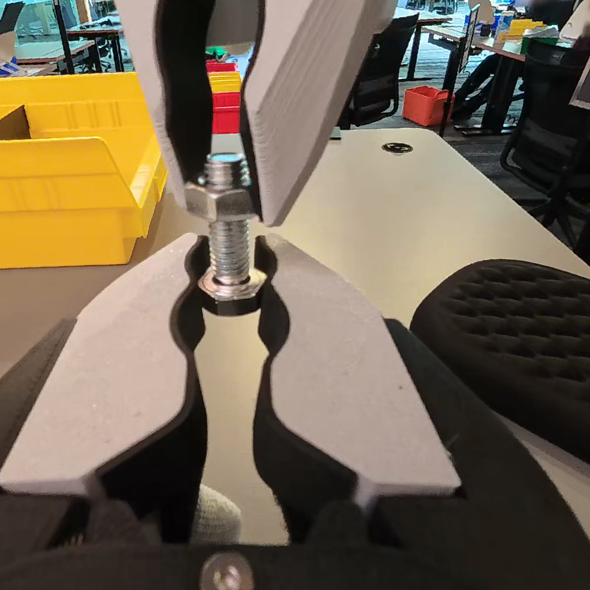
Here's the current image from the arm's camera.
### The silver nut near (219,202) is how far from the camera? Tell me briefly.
About 9.0 cm from the camera.

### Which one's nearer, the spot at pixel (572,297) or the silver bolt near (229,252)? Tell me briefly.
The silver bolt near (229,252) is nearer the lens.

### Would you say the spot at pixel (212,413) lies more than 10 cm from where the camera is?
yep

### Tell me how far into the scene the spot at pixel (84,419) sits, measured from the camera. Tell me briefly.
It's 6.8 cm away.

